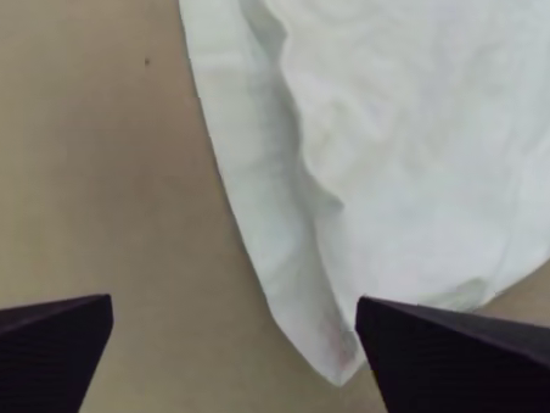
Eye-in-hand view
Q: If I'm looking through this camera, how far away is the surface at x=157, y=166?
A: Depth: 17.4 cm.
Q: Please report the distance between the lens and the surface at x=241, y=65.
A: It's about 17.2 cm away.
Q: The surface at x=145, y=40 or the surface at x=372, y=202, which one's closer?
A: Pretty sure it's the surface at x=145, y=40.
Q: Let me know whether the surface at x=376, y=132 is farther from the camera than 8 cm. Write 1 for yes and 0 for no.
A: 1
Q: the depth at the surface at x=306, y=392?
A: Roughly 21.0 cm.
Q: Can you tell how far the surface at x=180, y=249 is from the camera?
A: It's roughly 18.3 cm from the lens.
